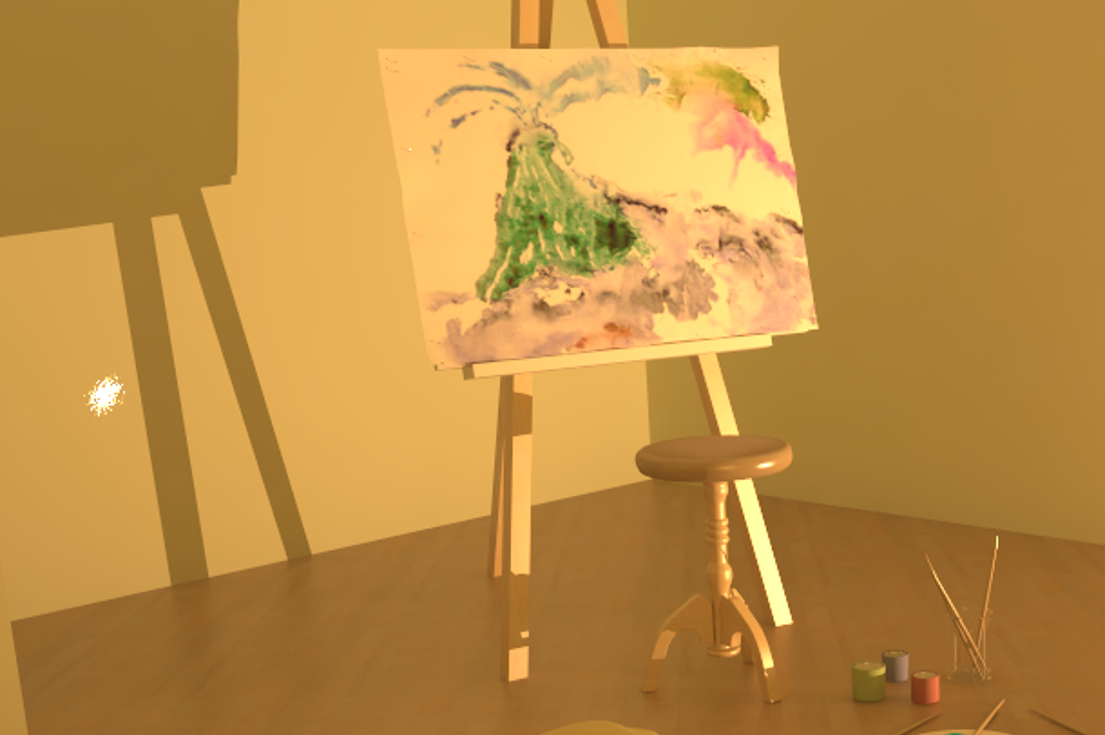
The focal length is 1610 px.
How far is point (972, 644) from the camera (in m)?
3.571
